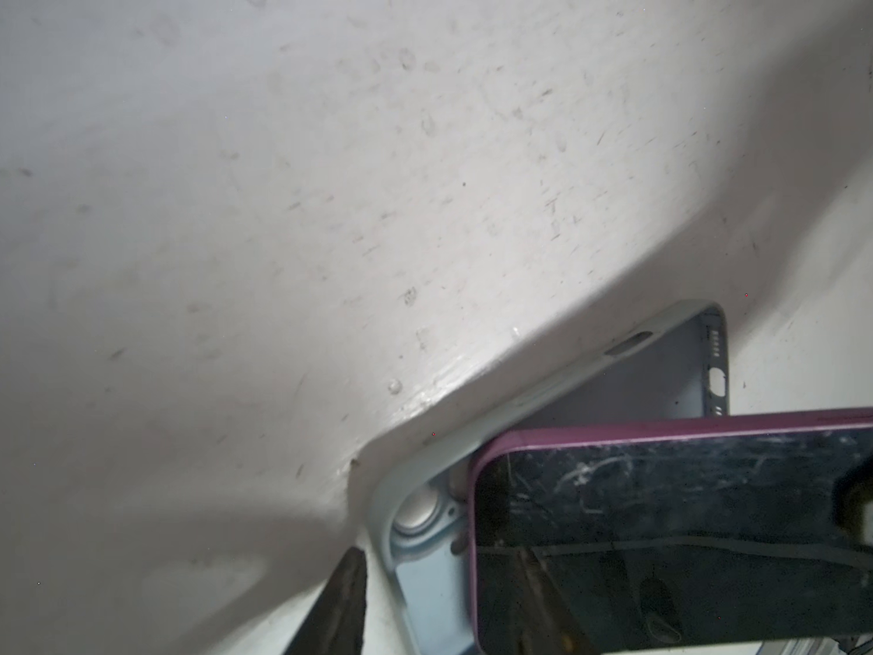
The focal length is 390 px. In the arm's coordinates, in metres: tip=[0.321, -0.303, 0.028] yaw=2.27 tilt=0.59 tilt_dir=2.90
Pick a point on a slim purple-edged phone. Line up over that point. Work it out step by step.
Slim purple-edged phone: at (675, 521)
Spot straight below the gripper: (411, 539)
Offset right in the picture: about 0.061 m
Offset up in the picture: about 0.005 m
Picture right, in the arm's axes = (cos(yaw), sin(yaw)) = (cos(2.27), sin(2.27)) = (-0.644, 0.765)
Picture up, in the arm's axes = (-sin(yaw), cos(yaw)) = (-0.765, -0.644)
Move = offset right * picture right + offset up * picture up = 0.061 * (-0.644, 0.765) + 0.005 * (-0.765, -0.644) = (-0.043, 0.043) m
New position = tip + move = (0.321, -0.303) + (-0.043, 0.043) = (0.278, -0.260) m
Distance to move = sqrt((-0.043)^2 + 0.043^2) = 0.061 m
Lined up to begin with (within 0.02 m)? 0.061 >= 0.02, so no
